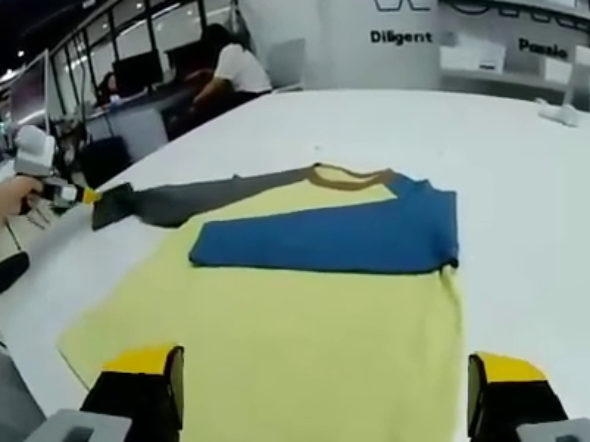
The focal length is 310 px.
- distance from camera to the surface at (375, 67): 238.5 cm.
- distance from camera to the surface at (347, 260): 30.7 cm.
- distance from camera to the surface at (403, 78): 233.8 cm.
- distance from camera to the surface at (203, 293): 30.3 cm.
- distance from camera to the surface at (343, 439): 16.4 cm.
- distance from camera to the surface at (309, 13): 210.2 cm.
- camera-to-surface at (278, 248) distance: 34.1 cm.
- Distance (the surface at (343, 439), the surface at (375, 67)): 274.3 cm.
